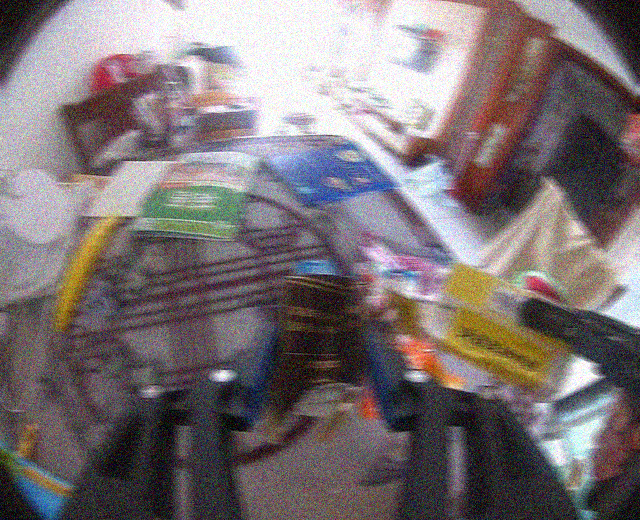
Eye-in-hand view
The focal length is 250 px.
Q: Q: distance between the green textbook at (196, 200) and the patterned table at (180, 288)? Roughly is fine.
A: 167 millimeters
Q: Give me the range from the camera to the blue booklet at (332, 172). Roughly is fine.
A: 501 millimeters
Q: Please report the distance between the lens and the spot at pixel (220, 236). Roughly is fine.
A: 338 millimeters
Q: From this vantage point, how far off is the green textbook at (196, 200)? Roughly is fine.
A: 368 millimeters
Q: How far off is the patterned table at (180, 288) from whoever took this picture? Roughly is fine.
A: 284 millimeters
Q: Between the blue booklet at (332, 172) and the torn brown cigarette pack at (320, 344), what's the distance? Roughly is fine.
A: 458 millimeters
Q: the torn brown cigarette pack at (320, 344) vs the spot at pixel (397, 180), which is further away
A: The spot at pixel (397, 180)
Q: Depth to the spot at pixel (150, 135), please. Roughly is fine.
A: 712 millimeters
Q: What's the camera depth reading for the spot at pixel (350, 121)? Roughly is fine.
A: 3004 millimeters
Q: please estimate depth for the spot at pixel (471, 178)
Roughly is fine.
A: 1975 millimeters
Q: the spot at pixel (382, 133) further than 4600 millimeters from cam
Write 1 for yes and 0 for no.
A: 0
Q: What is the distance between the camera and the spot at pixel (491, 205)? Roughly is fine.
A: 2118 millimeters
